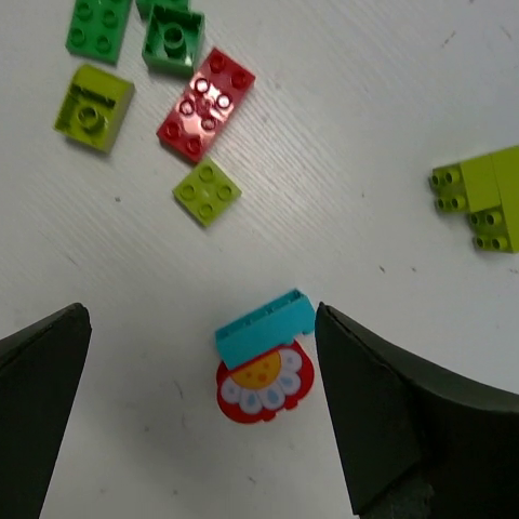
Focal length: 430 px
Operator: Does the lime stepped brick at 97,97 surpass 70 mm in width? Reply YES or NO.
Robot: NO
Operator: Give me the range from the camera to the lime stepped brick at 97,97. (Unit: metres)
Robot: roughly 0.258 m
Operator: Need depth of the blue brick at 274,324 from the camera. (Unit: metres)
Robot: roughly 0.257 m
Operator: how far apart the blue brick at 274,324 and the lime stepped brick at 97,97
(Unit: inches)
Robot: roughly 6.9 in
